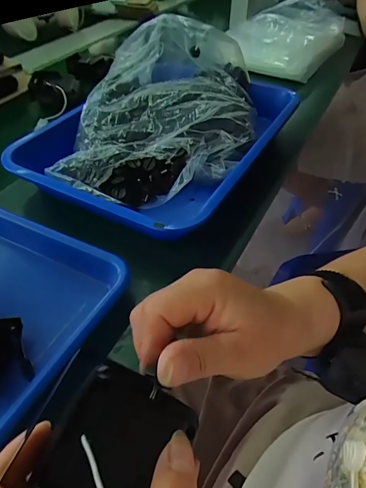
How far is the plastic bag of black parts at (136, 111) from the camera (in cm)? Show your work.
Edge pixels: (219, 30), (119, 204)
Physical span ≈ 27.3 cm
Apparent span = √((219 - 119)² + (204 - 30)²) = 201 px
Focal length ≈ 360 px
Depth = focal length · physical span / apparent span = 360 · 27.3 / 201 = 48.9 cm
